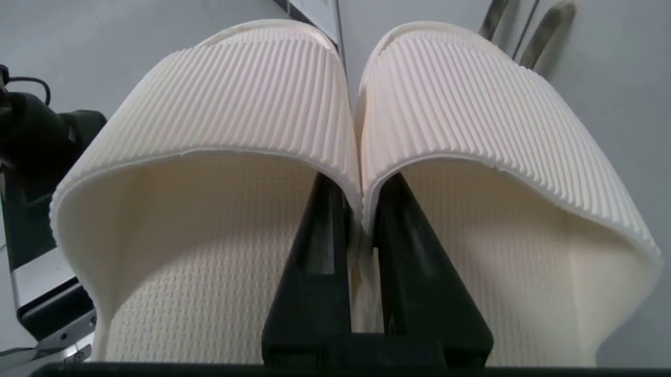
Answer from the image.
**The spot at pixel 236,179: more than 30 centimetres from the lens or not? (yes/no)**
No

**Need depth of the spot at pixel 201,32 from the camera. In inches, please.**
About 57.0 inches

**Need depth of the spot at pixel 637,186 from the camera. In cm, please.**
About 25.2 centimetres

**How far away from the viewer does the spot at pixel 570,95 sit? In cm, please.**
About 26.0 centimetres

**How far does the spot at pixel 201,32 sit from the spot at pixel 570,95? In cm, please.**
About 151.6 centimetres

